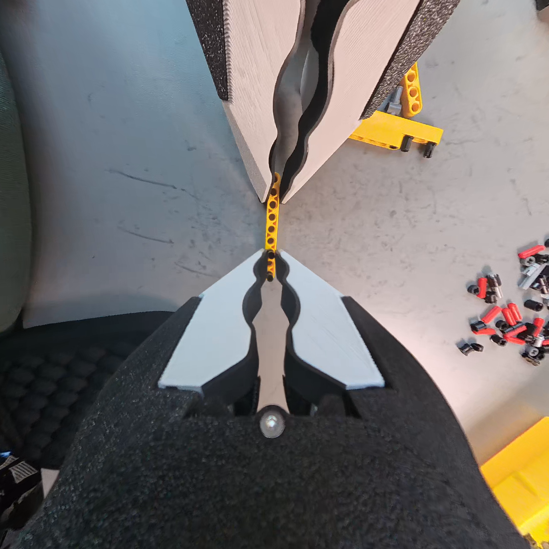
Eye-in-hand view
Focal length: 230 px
Q: Camera-to-yellow bin seen at [519, 475] range? Answer in a sentence.
A: As far as I can tell, the yellow bin seen at [519, 475] is 19.7 cm from the camera.
Q: How do the surface at [184, 384] and the beam seen at [272, 226] compare, which is closer to the camera? Answer in a sentence.
A: Measured from the camera, the closer of the surface at [184, 384] and the beam seen at [272, 226] is the surface at [184, 384].
Q: How far does the camera sit from the surface at [176, 282]? Answer in a sentence.
A: Seen from the camera, the surface at [176, 282] lies at a depth of 17.2 cm.
Q: Compute the depth of the surface at [176, 204] in camera coordinates. Answer in a sentence.
A: From the viewpoint of this photo, the surface at [176, 204] is 15.7 cm away.
Q: From this vantage point, how far off is the surface at [313, 533]? Answer in a sentence.
A: The surface at [313, 533] lies at roughly 3.8 cm from the camera.
Q: does the surface at [249, 243] sit further than 20 cm away from the lens
True or false?
A: False
Q: From where the camera is, is the surface at [471, 93] the more distant one compared to the surface at [202, 14]? True or false?
A: True
